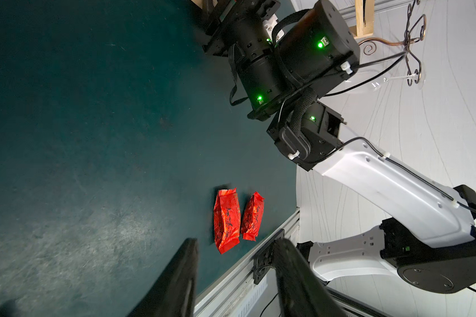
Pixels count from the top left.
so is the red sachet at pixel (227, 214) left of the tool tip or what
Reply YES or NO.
YES

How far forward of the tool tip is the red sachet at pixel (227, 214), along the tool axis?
Around 181 mm to go.

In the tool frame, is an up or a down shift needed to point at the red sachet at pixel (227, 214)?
It's down in the gripper's frame.

